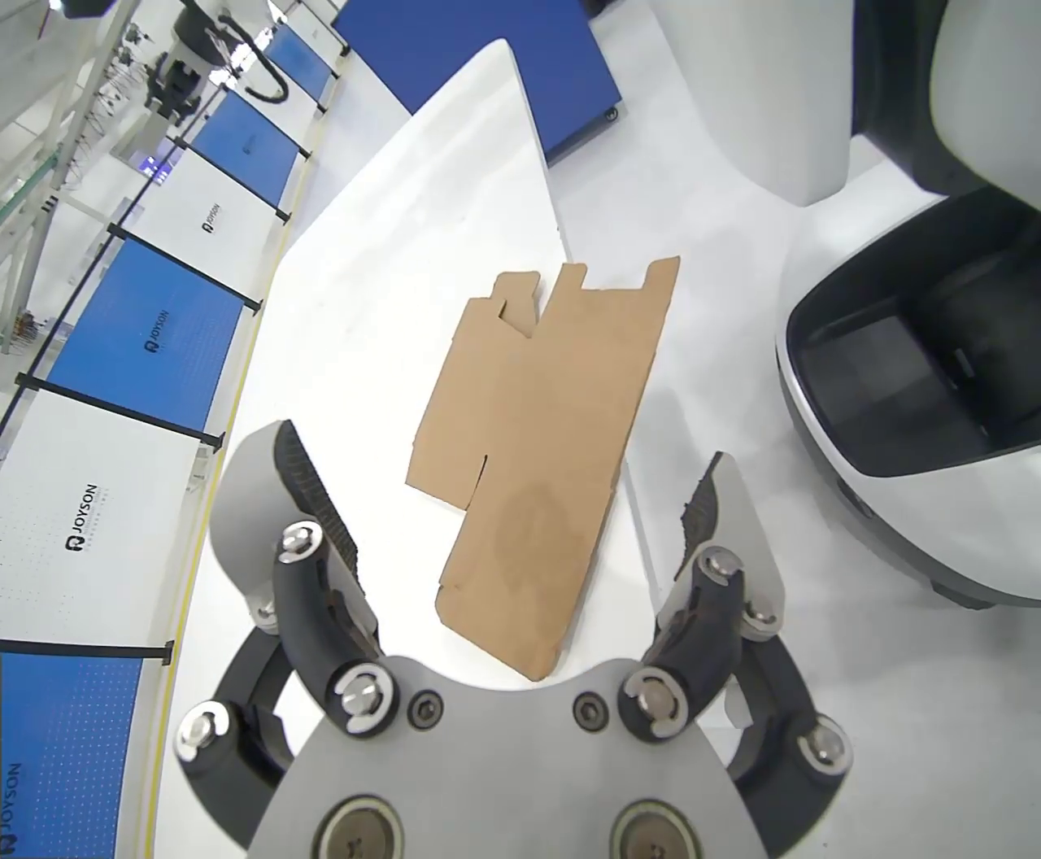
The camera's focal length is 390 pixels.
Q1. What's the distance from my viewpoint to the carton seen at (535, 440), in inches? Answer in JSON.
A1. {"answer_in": 9.0}

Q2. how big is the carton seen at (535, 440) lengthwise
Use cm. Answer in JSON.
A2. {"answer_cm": 23.9}

